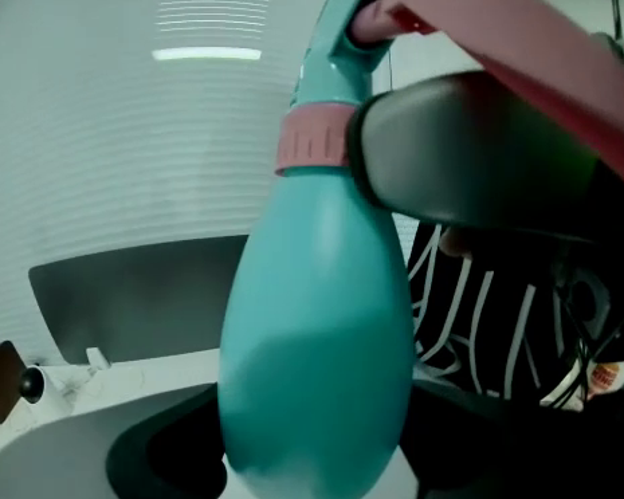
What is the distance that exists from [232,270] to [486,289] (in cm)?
43.1

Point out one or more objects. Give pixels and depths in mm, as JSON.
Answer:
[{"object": "teal spray bottle", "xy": [312, 345], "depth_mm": 46}]

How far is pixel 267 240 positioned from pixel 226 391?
1.99 inches

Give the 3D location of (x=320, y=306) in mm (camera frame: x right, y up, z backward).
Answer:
(2, -14, -48)

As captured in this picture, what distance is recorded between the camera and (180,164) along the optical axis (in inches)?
13.88

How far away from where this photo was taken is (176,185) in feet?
1.172

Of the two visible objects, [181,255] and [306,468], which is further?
[181,255]

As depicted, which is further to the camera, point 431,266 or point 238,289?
point 431,266

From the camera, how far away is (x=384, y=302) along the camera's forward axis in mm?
52

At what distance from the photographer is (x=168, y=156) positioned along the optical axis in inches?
13.36

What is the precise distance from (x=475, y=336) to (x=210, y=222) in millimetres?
521

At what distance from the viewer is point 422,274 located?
1.174ft

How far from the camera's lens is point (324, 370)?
0.045 meters

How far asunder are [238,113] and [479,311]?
1.830 feet

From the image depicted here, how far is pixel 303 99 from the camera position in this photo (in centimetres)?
6.2

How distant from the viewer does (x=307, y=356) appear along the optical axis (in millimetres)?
46

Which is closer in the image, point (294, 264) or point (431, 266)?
point (294, 264)

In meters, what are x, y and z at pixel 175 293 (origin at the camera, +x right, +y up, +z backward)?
(-0.265, -0.077, -0.341)
